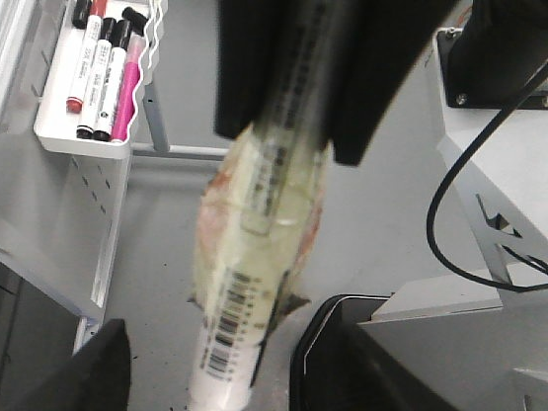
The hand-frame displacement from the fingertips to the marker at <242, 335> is 0.002 m right, 0.016 m up and 0.015 m back.
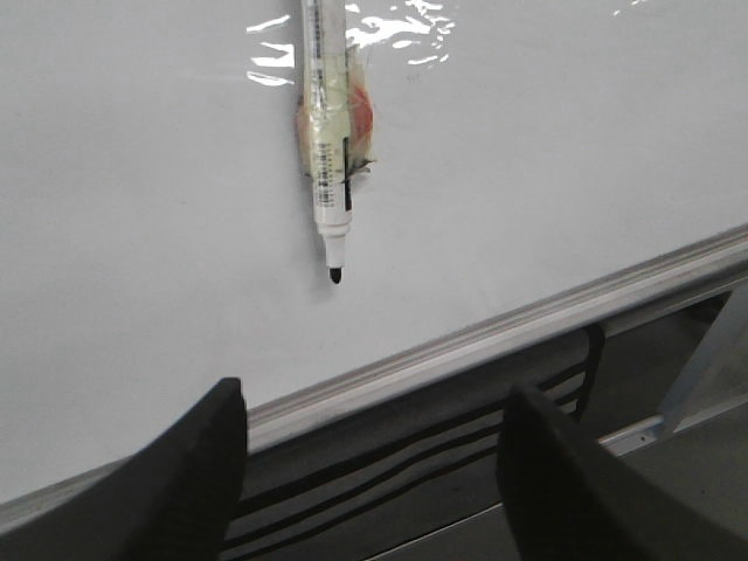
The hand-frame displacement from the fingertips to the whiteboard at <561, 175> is 0.087 m right, 0.014 m up and 0.160 m forward.
